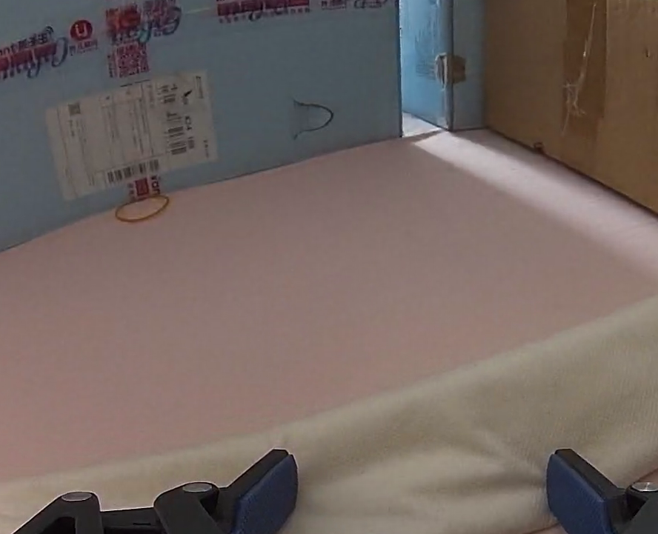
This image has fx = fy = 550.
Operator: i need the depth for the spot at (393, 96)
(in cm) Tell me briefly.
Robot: Approximately 47.2 centimeters.
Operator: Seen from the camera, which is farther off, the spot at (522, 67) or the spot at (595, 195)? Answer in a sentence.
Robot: The spot at (522, 67) sits farther back.
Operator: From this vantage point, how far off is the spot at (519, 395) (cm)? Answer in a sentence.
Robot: It's 15.8 centimeters away.
